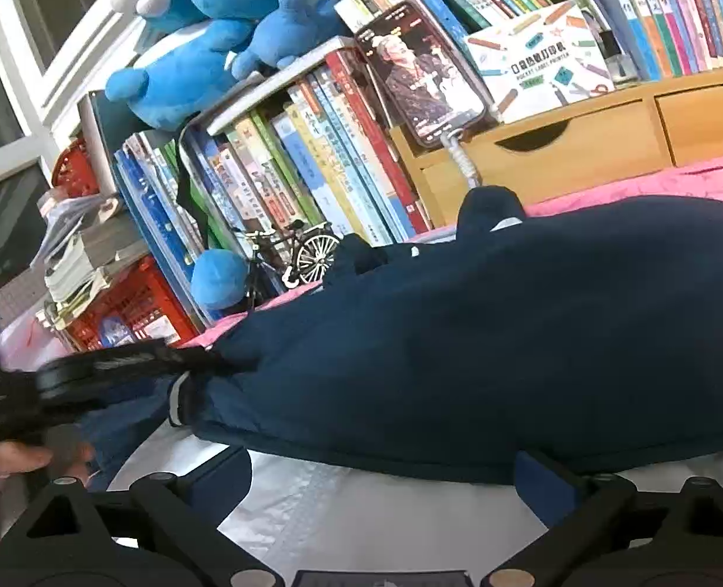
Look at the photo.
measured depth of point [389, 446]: 171 mm
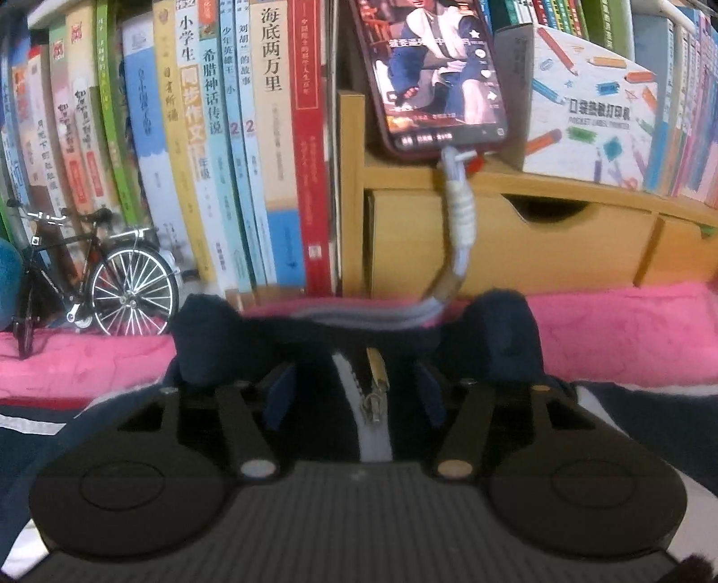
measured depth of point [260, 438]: 69 mm
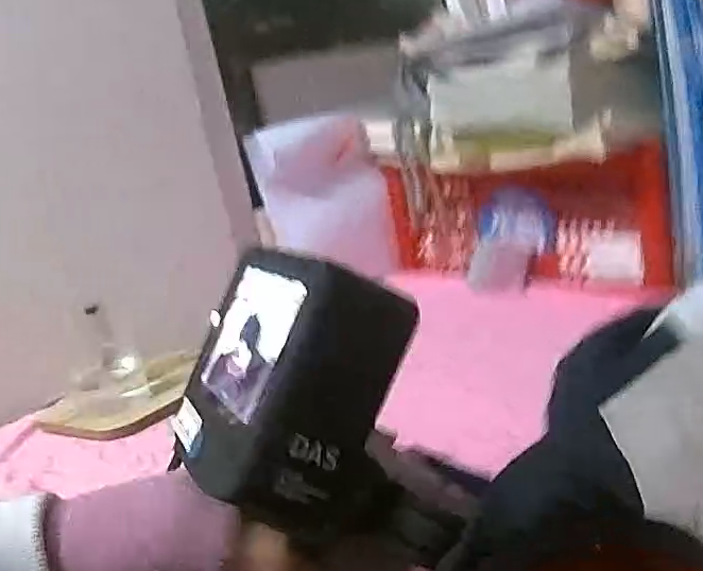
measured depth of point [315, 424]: 225 mm
